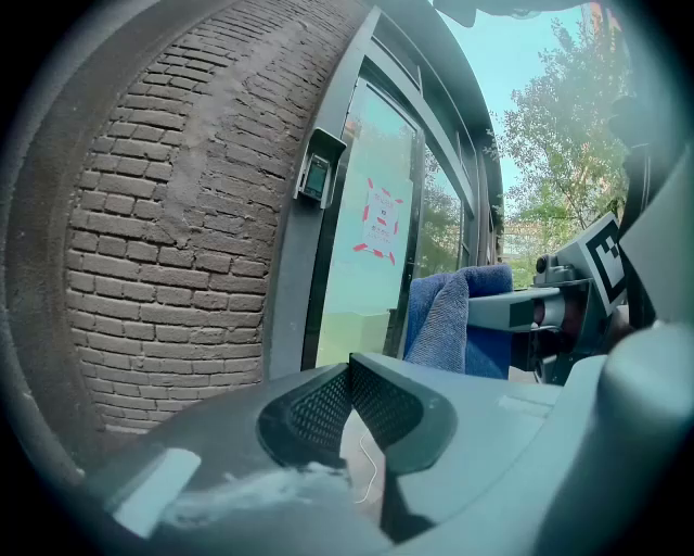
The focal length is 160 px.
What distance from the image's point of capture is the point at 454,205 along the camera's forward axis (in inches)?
82.16

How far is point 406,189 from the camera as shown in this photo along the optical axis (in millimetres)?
1159

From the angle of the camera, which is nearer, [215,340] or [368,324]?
[215,340]

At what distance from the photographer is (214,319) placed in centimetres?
46.4

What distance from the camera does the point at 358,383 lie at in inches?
3.71

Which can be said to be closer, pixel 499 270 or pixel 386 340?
pixel 499 270

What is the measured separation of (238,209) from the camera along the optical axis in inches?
18.97

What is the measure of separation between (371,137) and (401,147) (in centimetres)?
36.4

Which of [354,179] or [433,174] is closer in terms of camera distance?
[354,179]

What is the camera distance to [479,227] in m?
2.868

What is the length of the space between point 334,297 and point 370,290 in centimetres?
26.6

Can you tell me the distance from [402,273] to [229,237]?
43.54 inches

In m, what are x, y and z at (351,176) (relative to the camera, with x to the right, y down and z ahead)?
(0.015, -0.565, 0.853)

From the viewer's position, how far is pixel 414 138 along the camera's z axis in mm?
1217

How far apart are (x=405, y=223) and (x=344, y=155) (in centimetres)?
64.7

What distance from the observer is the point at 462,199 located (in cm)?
230.3

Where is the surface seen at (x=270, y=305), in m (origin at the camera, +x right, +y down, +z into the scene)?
(-0.271, 0.105, 0.528)
